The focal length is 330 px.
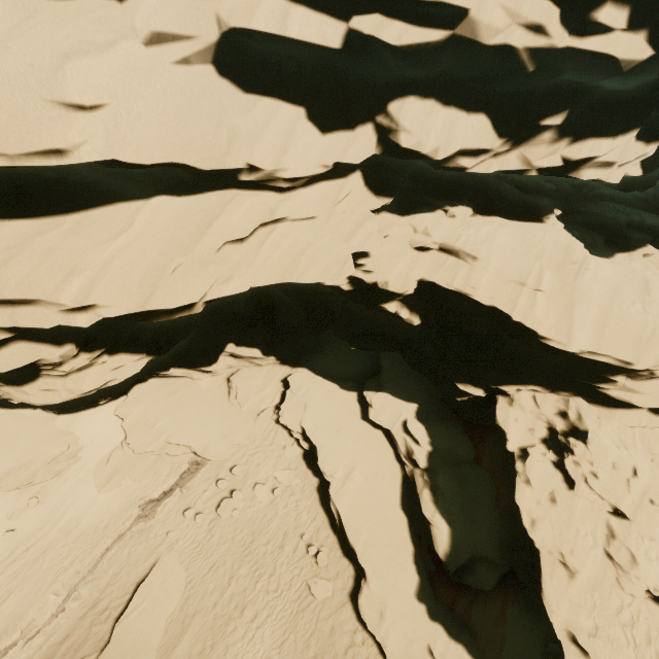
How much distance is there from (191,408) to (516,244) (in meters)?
18.1

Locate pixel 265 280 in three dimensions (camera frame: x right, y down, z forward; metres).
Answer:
(-1.69, -1.28, 8.63)

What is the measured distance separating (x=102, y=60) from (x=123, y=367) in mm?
9279

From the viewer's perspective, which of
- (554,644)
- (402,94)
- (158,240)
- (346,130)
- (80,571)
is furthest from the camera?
(80,571)

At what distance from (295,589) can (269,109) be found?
16.5m

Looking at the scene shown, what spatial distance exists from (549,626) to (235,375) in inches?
680

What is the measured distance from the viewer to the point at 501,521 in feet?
41.8

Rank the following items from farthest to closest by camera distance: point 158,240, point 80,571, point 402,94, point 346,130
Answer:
point 80,571 > point 346,130 > point 402,94 > point 158,240

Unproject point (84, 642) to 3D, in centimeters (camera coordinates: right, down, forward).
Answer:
(-950, 1214, 1280)

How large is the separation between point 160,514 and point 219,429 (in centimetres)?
460

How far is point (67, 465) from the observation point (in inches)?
674

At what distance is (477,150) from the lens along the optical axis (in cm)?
959

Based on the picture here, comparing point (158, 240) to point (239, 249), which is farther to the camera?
point (239, 249)

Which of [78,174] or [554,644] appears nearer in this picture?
[78,174]

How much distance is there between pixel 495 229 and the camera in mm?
11422

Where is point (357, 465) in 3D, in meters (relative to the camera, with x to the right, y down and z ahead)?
(1.36, 6.53, 15.78)

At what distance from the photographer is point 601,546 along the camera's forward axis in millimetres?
9797

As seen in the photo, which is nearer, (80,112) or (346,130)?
(80,112)

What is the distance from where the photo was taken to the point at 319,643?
1170cm

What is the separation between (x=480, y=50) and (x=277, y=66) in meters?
4.85

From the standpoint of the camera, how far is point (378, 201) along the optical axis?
34.9 feet

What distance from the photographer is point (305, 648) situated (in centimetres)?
1167

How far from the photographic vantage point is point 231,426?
1841cm
